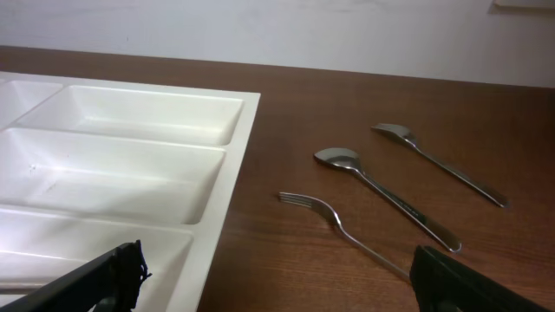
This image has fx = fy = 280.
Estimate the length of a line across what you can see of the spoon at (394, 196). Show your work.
Actual span ≈ 17.8 cm
Endpoints: (325, 149), (459, 240)
Span in the image = √((459 − 325)² + (240 − 149)²) = 162 px
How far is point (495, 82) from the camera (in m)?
0.569
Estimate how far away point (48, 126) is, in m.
0.344
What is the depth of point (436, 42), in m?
0.536
